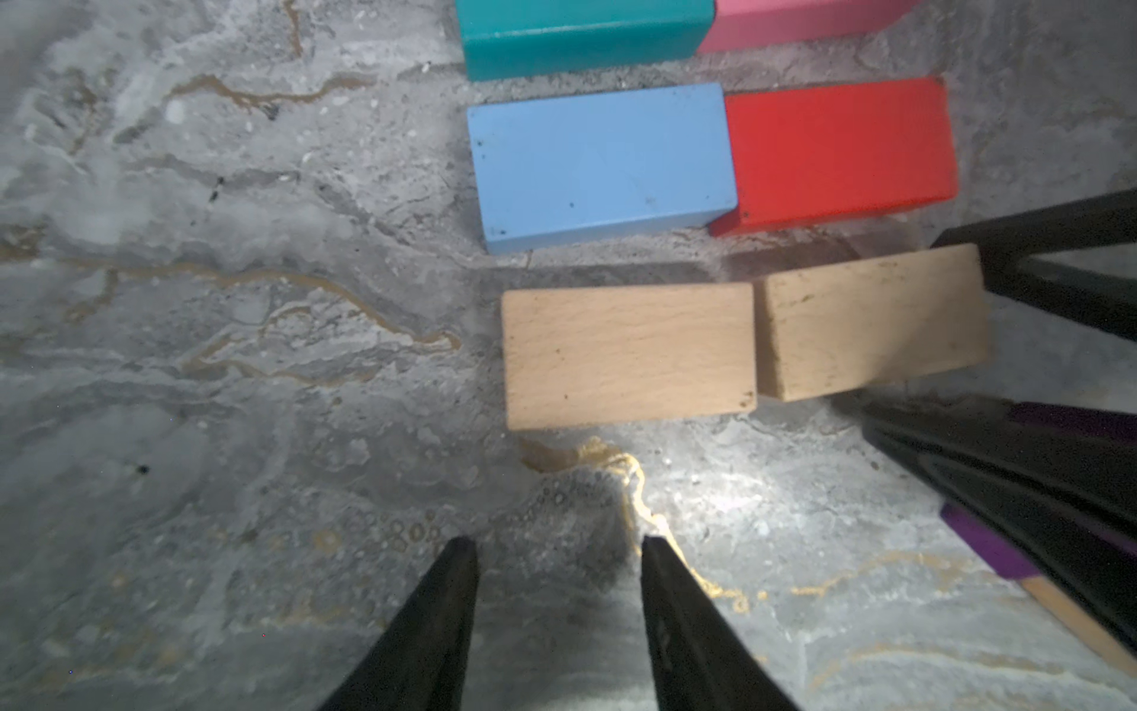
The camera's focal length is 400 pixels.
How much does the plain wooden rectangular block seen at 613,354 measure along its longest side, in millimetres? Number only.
58
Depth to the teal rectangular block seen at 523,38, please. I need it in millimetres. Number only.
89
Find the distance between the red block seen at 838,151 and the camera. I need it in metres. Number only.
0.096
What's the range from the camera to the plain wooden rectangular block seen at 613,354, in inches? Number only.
3.5
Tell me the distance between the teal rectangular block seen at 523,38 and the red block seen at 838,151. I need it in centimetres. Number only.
7.9
